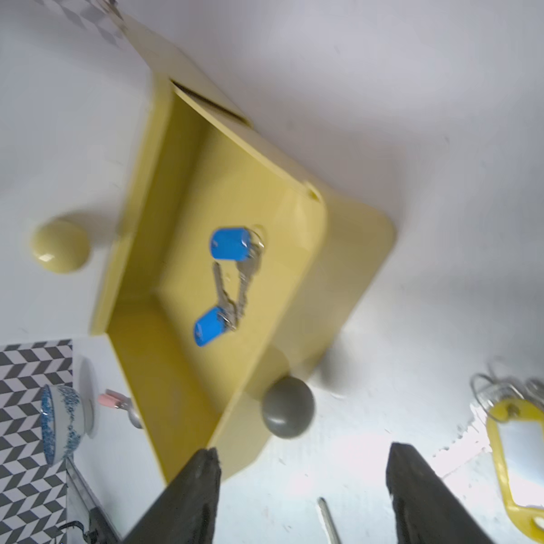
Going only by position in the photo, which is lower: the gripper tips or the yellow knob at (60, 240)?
the gripper tips
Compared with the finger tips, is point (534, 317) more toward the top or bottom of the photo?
top
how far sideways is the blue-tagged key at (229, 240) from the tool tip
3.4 centimeters left
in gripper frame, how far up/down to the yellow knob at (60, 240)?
3.3 centimeters up
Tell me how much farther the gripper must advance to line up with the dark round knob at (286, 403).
3.7 centimeters
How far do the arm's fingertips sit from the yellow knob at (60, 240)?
15.0 centimeters
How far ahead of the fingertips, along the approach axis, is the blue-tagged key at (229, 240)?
14.3 centimeters
